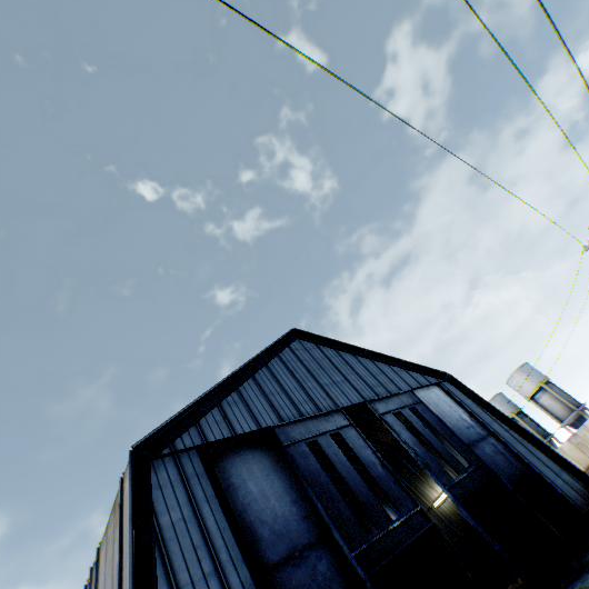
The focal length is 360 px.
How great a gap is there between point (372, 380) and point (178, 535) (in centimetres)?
1469

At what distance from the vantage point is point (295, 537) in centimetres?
1224

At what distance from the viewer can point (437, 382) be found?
999 inches

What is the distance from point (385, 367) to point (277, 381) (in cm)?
949

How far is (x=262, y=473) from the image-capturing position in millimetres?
13879

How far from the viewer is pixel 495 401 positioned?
164ft

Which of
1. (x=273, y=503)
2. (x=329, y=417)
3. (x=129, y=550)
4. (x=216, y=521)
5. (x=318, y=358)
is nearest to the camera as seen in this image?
(x=129, y=550)

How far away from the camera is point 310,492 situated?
43.5ft

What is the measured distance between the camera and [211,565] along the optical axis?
10.1m

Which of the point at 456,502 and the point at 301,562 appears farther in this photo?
the point at 456,502

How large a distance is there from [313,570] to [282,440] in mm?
4556

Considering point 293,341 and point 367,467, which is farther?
point 293,341

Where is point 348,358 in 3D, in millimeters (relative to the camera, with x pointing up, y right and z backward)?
(-4484, 3595, -23483)

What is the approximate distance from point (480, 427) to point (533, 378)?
31.0m

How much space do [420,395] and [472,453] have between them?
4512 mm

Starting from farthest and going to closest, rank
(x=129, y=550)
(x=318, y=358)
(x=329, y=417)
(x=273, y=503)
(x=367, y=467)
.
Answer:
1. (x=318, y=358)
2. (x=329, y=417)
3. (x=367, y=467)
4. (x=273, y=503)
5. (x=129, y=550)

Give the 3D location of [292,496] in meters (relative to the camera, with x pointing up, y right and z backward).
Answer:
(-7.91, -0.05, -13.58)

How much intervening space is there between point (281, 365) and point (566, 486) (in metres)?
18.6

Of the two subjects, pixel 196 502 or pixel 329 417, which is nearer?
pixel 196 502

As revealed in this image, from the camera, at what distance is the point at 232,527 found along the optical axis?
11.0 meters

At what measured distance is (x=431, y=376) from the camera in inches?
1028

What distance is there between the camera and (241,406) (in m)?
15.8

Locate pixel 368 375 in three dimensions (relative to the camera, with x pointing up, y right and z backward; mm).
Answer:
(-5406, 4760, -22703)
